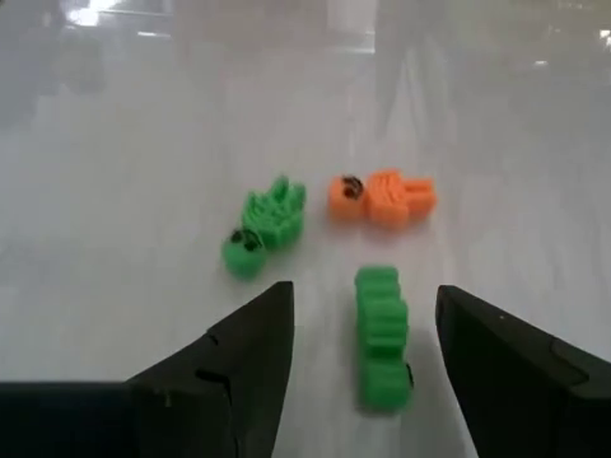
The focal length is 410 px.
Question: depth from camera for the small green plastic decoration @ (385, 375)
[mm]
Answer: 103 mm.

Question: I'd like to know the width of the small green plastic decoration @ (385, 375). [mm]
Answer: It measures about 13 mm.

